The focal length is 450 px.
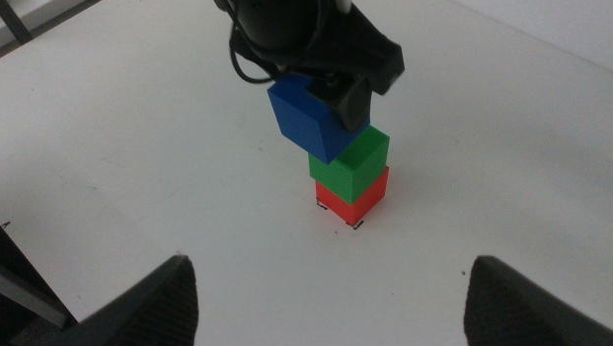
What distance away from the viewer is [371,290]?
1.340ft

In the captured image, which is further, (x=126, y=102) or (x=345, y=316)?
(x=126, y=102)

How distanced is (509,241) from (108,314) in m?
0.416

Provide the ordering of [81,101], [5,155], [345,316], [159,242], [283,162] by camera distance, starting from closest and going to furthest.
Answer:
[345,316]
[159,242]
[283,162]
[5,155]
[81,101]

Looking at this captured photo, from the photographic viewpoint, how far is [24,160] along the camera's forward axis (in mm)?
523

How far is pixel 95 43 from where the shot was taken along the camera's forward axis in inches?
24.90

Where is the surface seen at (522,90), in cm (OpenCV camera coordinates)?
(25.7, -9.8, 53.3)

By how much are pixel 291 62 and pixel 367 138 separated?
14.8 cm

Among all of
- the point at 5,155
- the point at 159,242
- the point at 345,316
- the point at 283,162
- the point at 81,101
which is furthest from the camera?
the point at 81,101

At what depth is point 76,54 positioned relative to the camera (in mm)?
621

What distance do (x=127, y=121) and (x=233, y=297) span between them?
10.52 inches

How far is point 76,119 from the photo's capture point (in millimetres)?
555

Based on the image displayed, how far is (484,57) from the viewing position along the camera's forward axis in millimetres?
566

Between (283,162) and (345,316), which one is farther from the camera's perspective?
(283,162)

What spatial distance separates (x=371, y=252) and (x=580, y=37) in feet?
1.227

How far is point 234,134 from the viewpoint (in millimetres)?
519

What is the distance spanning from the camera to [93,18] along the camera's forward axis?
0.662m

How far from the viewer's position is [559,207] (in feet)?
1.467

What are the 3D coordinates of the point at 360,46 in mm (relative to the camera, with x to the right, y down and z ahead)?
(29, -67, 239)

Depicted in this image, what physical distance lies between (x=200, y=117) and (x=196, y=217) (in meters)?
0.139

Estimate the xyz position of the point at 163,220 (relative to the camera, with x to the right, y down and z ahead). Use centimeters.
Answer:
(-14.8, 4.9, 46.3)

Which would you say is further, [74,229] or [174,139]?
[174,139]

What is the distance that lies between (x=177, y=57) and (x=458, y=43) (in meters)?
0.373
